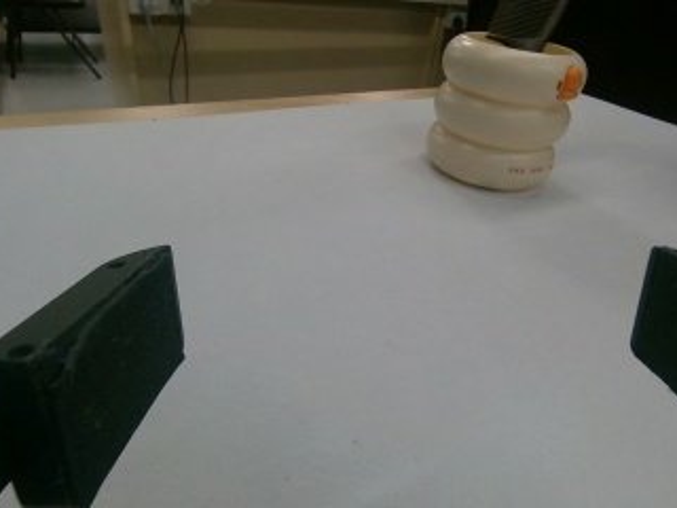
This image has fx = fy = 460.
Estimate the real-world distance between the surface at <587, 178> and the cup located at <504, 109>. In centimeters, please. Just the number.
12.6
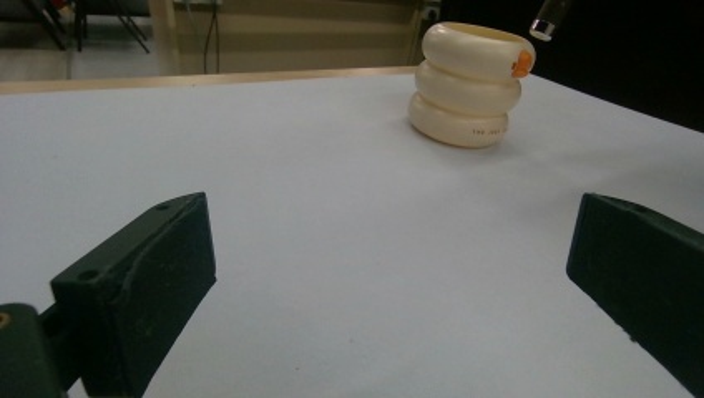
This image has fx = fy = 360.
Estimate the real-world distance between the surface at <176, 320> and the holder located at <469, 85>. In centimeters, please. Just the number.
30.6
